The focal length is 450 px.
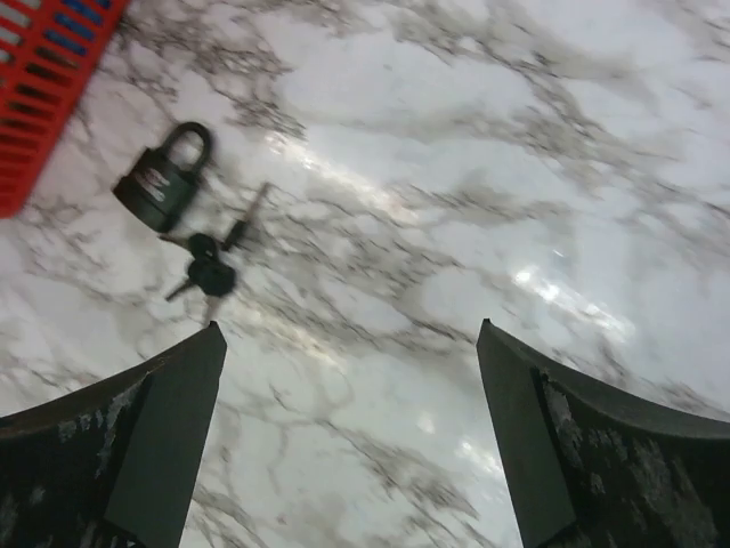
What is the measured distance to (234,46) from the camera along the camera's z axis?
0.360m

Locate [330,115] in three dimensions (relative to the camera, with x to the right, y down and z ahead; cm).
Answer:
(-2.9, -12.3, 34.2)

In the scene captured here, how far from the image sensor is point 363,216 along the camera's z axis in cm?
33.7

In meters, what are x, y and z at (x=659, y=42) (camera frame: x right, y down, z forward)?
(0.190, -0.152, 0.288)

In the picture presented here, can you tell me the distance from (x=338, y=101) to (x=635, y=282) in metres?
0.247

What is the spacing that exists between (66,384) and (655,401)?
0.480 m

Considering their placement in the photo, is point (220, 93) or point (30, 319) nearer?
point (220, 93)

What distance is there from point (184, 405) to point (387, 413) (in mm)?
239

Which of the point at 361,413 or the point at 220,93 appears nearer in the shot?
the point at 361,413

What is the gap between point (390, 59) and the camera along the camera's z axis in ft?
1.084

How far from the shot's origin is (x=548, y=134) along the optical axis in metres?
0.306

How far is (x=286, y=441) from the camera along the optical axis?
35.6 centimetres

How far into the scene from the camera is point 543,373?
99 mm

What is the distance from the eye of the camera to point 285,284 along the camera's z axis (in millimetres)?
353

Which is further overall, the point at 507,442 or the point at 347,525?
the point at 347,525

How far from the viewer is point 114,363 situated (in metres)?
0.394

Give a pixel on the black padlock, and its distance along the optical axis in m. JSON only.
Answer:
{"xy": [165, 183], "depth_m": 0.348}

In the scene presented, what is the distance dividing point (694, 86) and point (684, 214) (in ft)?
0.269
